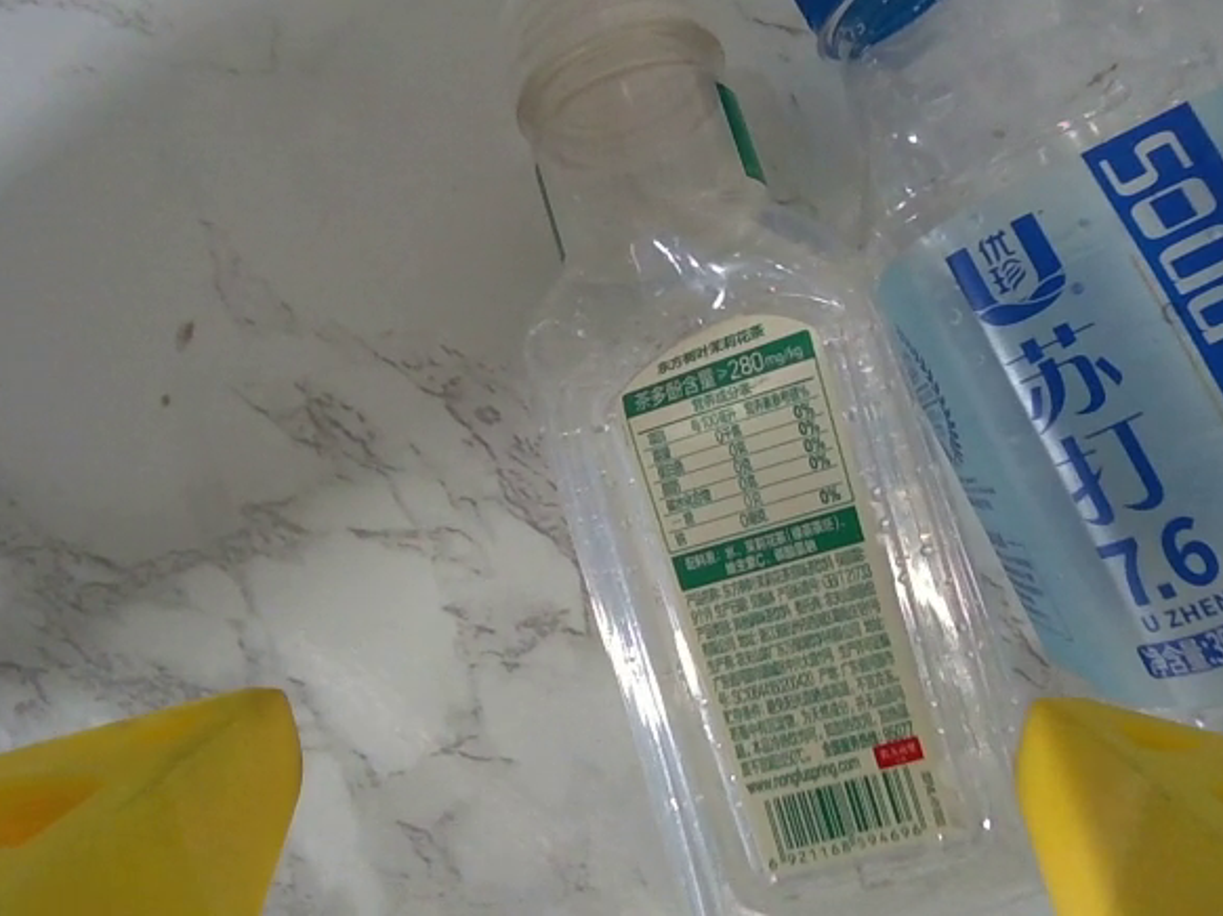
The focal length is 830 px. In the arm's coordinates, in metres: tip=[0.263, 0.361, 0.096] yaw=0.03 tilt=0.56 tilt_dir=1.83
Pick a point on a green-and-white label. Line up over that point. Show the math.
Green-and-white label: pixel (801, 604)
Spot straight below the gripper: (682, 692)
Offset right in the picture ≈ 0.017 m
Offset up in the picture ≈ 0.013 m
Picture right, in the arm's axes = (cos(yaw), sin(yaw)) = (cos(0.03), sin(0.03)) = (1.000, 0.030)
Picture up, in the arm's axes = (-sin(yaw), cos(yaw)) = (-0.030, 1.000)
Move = offset right · picture right + offset up · picture up = 0.017 · (1.000, 0.030) + 0.013 · (-0.030, 1.000) = (0.017, 0.014) m
New position = tip + move = (0.263, 0.361) + (0.017, 0.014) = (0.280, 0.375) m
Length of the move = √(0.017² + 0.014²) = 0.022 m
Lined up to begin with (within 0.02 m)? 0.022 ≥ 0.02, so no
